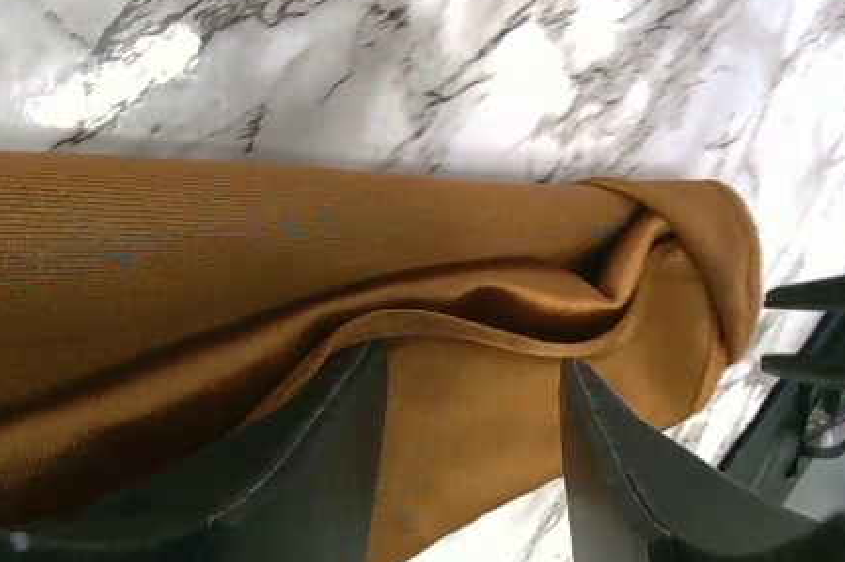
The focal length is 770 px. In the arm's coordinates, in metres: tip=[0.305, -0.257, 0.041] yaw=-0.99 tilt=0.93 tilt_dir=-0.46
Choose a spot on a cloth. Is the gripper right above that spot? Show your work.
Cloth: at (85, 317)
Spot straight below the gripper: (419, 351)
Error right in the image ≈ -0.058 m
Error up in the image ≈ 0.031 m
Image right, in the arm's axes = (cos(yaw), sin(yaw)) = (cos(-0.99), sin(-0.99)) = (0.549, -0.836)
Image up, in the arm's axes = (-sin(yaw), cos(yaw)) = (0.836, 0.549)
Move = error right × image right + error up × image up = -0.058 × (0.549, -0.836) + 0.031 × (0.836, 0.549) = (-0.006, 0.066) m
Target = tip + move = (0.305, -0.257) + (-0.006, 0.066) = (0.299, -0.191) m
Length of the move = √((-0.006)² + 0.066²) = 0.066 m
Lined up (within 0.02 m)? 0.066 ≥ 0.02, so no
